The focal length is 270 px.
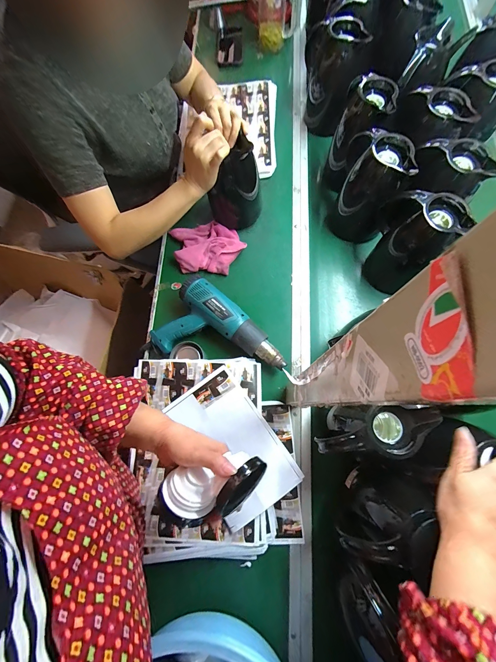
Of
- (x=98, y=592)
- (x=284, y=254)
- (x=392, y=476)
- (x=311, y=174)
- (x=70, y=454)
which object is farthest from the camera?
(x=311, y=174)

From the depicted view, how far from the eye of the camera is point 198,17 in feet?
3.014

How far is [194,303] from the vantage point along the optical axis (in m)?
0.576

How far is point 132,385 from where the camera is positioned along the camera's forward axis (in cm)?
37.1

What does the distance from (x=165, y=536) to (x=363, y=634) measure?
0.354 meters

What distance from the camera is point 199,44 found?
3.212 feet

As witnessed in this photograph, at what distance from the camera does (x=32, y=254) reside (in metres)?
1.038

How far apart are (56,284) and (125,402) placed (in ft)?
3.531

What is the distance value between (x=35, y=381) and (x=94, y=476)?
0.136 m

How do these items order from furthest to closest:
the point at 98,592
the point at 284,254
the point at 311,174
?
the point at 311,174, the point at 284,254, the point at 98,592

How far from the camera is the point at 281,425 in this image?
552mm

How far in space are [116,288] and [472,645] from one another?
1233 millimetres

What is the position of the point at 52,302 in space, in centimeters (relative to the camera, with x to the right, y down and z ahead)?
(-87.4, -12.6, 119.1)

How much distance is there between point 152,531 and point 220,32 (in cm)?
150.5

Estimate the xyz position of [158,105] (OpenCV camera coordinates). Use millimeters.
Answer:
(-203, -511, 604)

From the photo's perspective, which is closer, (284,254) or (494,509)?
(494,509)

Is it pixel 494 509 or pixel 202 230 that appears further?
pixel 202 230

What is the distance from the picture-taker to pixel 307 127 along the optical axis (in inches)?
29.92

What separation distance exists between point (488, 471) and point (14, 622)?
44.4 cm

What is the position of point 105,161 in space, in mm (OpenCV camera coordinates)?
(-306, -361, 570)

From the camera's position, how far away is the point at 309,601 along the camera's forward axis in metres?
0.477

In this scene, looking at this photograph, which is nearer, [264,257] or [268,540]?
[268,540]

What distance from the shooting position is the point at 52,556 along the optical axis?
8.26 inches
